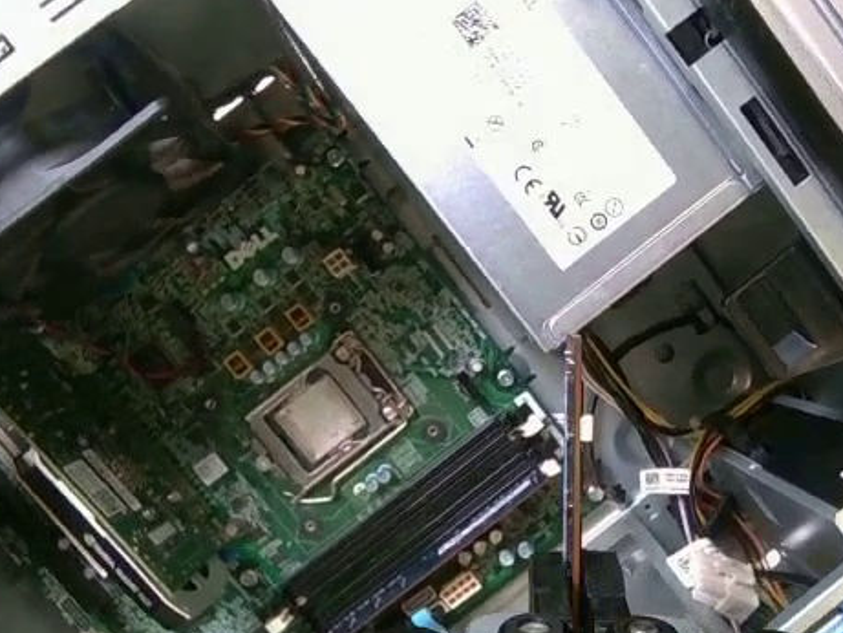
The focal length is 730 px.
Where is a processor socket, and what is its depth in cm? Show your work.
Position in the image: (341, 408)
Opposite edges: (278, 466), (384, 374)
Apparent size = √((384 − 278)² + (466 − 374)²) = 140 px
Actual size ≈ 6.7 cm
Distance from the camera = focal length × actual size / apparent size = 730 × 6.7 / 140 = 34.9 cm
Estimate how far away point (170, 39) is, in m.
0.222
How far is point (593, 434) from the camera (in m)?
0.364
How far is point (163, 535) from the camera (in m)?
0.297
